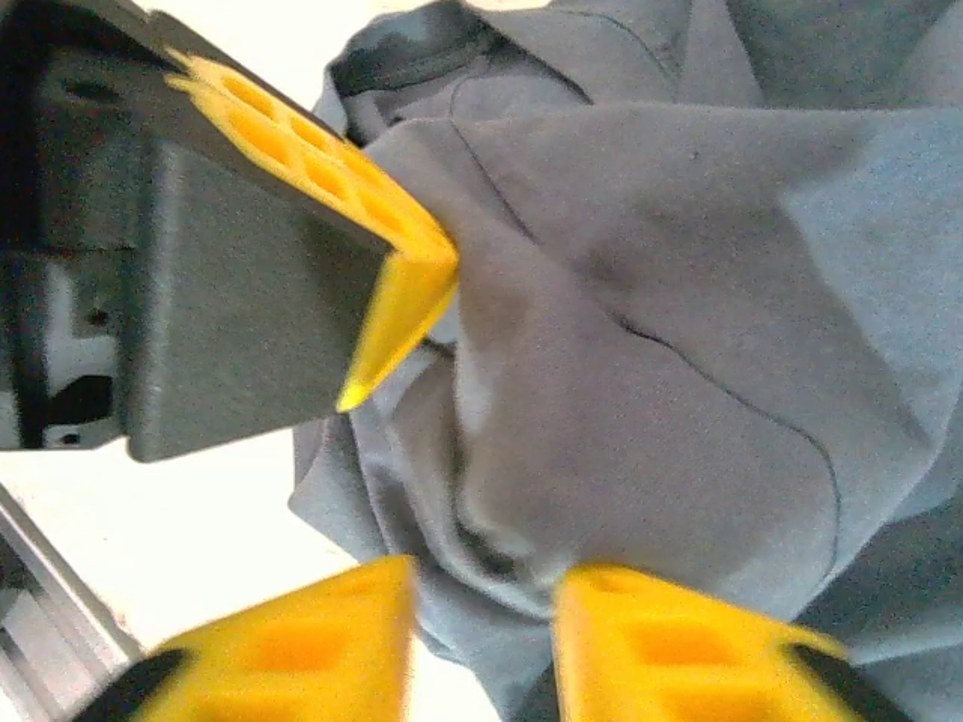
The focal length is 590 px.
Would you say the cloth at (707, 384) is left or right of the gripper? right
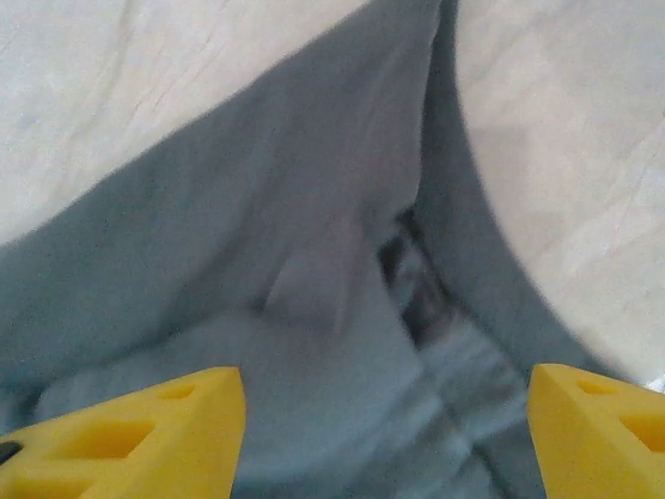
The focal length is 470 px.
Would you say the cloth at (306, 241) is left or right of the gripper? left
